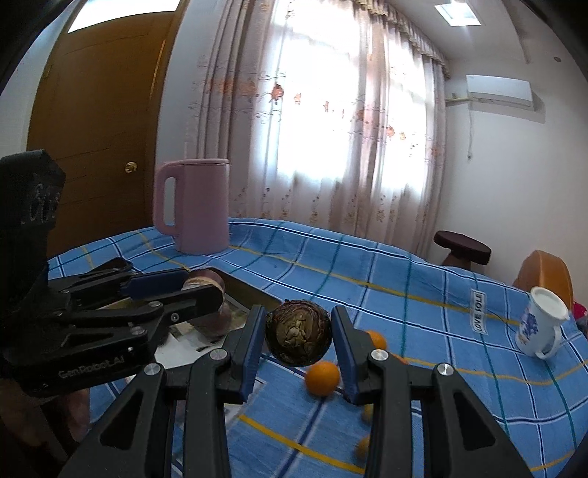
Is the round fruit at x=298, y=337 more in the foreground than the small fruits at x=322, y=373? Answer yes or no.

yes

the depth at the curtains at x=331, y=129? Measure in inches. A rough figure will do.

approximately 48 in

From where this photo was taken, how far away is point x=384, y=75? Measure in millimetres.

approximately 1200 mm

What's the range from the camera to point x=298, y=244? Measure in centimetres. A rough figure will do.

approximately 50 cm

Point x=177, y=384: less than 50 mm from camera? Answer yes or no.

no

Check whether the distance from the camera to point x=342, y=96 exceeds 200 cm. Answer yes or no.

no

